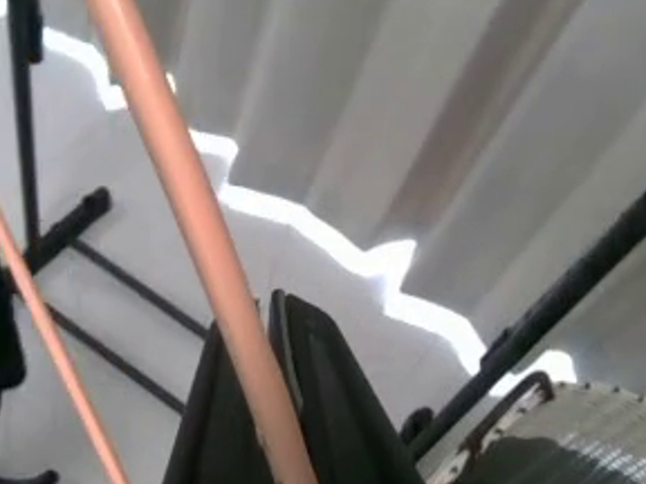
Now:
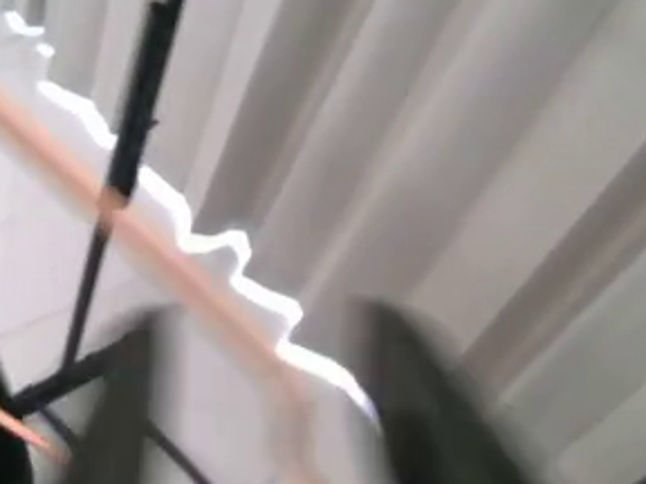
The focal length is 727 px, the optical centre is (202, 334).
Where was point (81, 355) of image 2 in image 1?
[47, 227]
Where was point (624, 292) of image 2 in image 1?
[583, 34]
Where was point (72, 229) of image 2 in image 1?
[7, 98]
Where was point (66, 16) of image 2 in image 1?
out of view
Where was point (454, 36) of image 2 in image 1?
out of view
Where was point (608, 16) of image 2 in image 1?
out of view
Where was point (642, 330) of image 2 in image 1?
[607, 72]
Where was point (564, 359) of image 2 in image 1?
[531, 122]
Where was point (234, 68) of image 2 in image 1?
out of view
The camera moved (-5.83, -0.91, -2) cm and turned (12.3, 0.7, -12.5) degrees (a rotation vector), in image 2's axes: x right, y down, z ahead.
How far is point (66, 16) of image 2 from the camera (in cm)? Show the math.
In image 1: out of view, so can't triangulate
Depth ≈ 163.7 cm
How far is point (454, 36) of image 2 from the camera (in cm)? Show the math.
In image 1: out of view, so can't triangulate
Depth ≈ 102.6 cm
